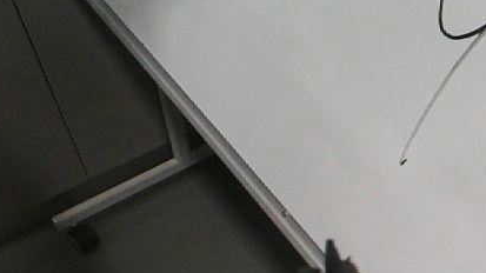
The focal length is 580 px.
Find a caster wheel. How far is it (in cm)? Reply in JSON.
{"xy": [82, 237], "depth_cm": 129.2}
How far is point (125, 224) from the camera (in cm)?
134.3
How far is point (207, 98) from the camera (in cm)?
55.3
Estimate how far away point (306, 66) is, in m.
0.466
